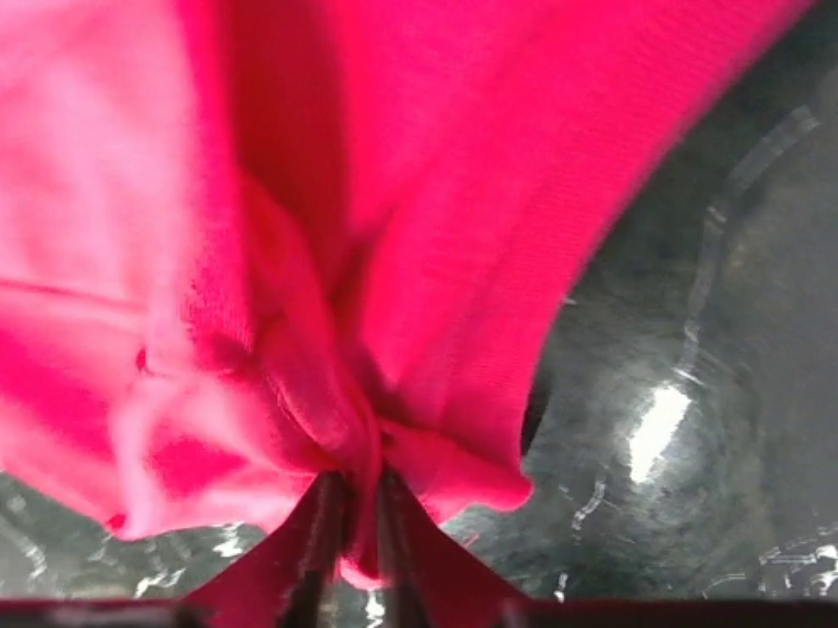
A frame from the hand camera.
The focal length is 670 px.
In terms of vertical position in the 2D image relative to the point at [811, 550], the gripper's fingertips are further up.
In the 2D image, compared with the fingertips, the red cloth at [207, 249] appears higher.
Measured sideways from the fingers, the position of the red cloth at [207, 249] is 2.6 cm left.
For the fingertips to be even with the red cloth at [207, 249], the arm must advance 1.6 cm.
